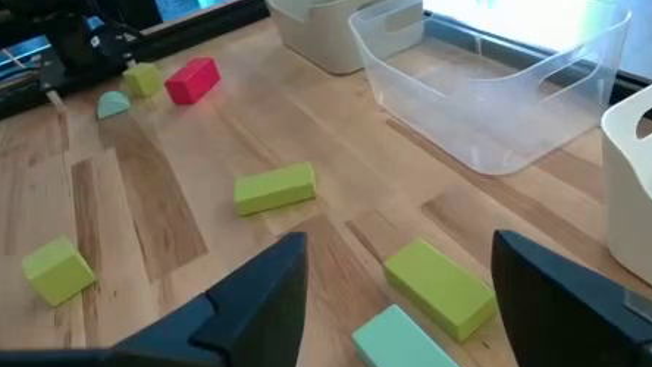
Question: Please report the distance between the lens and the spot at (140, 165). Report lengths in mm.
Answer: 470 millimetres

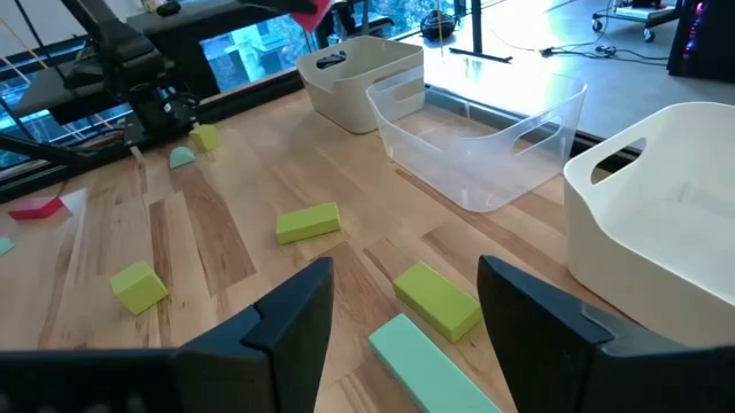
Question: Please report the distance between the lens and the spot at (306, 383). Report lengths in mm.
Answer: 79 millimetres

